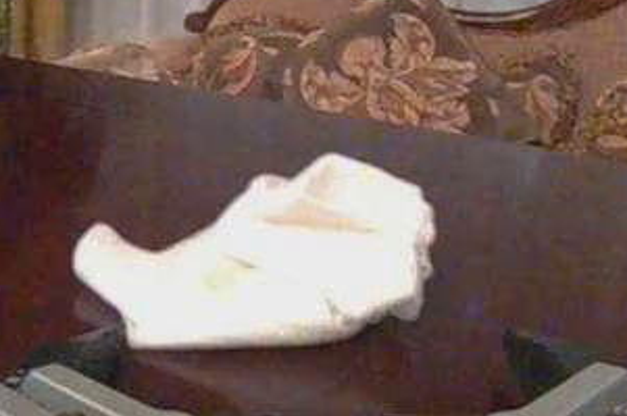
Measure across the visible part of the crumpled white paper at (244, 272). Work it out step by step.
Real size ≈ 9.8 cm
Opposite edges: (118, 310), (433, 217)
Size in the image = √((433 − 118)² + (310 − 217)²) = 328 px
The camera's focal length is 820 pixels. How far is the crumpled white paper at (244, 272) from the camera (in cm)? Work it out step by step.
Distance = focal length × real size / size in the image = 820 × 9.8 / 328 = 24.5 cm
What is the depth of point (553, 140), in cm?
141.5
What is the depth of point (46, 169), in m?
0.348
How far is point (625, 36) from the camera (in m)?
1.520
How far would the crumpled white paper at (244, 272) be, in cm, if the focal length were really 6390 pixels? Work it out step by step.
Distance = focal length × real size / size in the image = 6390 × 9.8 / 328 = 190.9 cm
